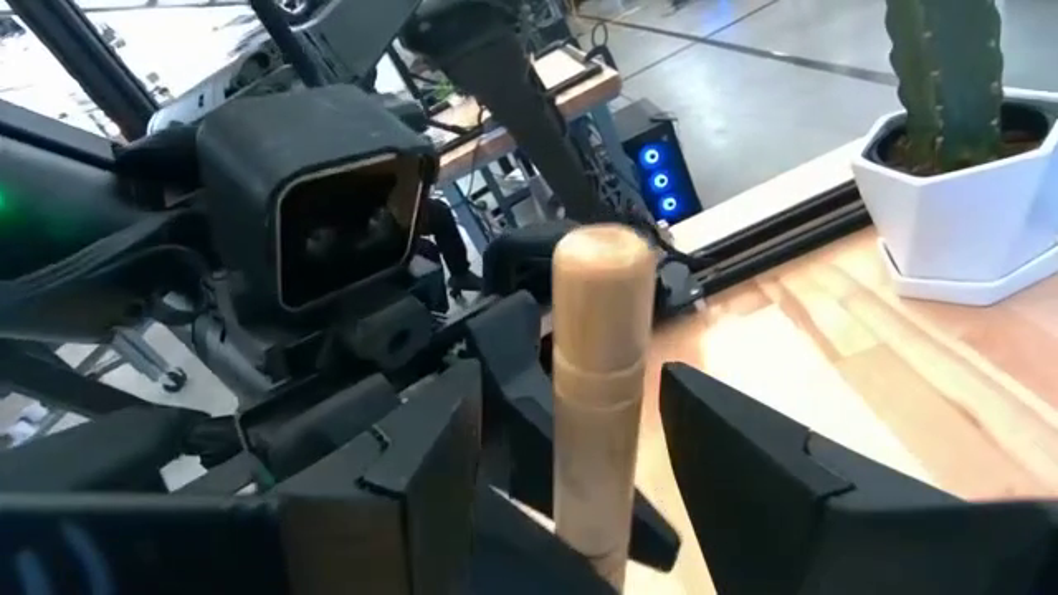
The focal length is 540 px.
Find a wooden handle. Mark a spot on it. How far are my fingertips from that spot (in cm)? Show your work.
Where the fingertips would meet: at (578, 385), depth ≈ 10.9 cm
Wooden handle: at (604, 257), depth ≈ 8.3 cm
Forward = object depth − fingertip depth = 8.3 − 10.9 = -2.6 cm
Right of the fingertips ≈ 0.2 cm
Down from the fingertips ≈ -2.4 cm
Total distance = √(forward² + right² + down²) = √((-2.6)² + 0.2² + (-2.4)²) = 3.5 cm
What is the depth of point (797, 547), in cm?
6.3
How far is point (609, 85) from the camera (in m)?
1.715
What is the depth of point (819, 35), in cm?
342.6
